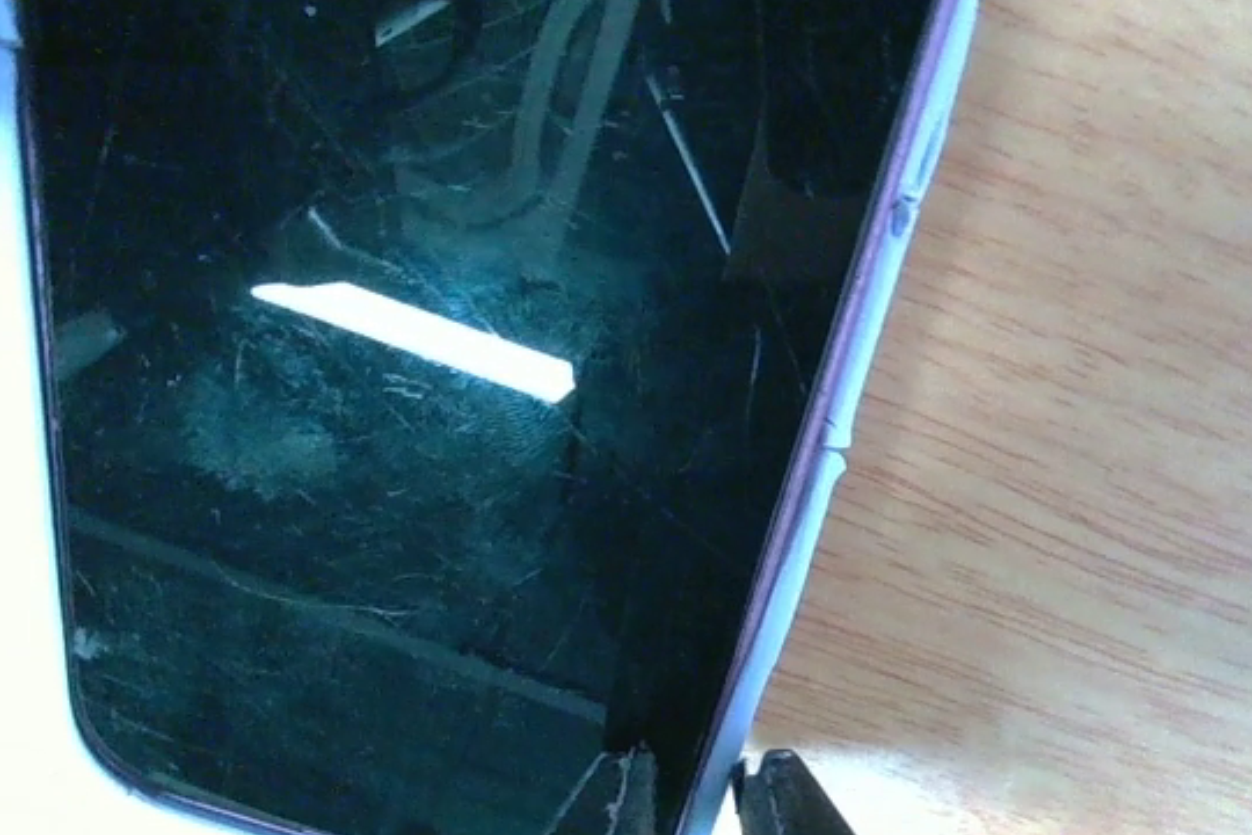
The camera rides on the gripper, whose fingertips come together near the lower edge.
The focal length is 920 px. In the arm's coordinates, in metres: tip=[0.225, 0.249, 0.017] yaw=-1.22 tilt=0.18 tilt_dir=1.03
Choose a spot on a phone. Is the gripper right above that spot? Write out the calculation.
Phone: at (462, 253)
Going straight down, the gripper lands at: (698, 791)
Offset right in the image ≈ -0.021 m
Offset up in the image ≈ 0.054 m
Image right, in the arm's axes = (cos(yaw), sin(yaw)) = (cos(-1.22), sin(-1.22)) = (0.344, -0.939)
Image up, in the arm's axes = (-sin(yaw), cos(yaw)) = (0.939, 0.344)
Move = offset right * image right + offset up * image up = -0.021 * (0.344, -0.939) + 0.054 * (0.939, 0.344) = (0.043, 0.038) m
Target = tip + move = (0.225, 0.249) + (0.043, 0.038) = (0.268, 0.287) m
Distance to move = sqrt(0.043^2 + 0.038^2) = 0.057 m
Lined up (within 0.02 m)? 0.057 >= 0.02, so no
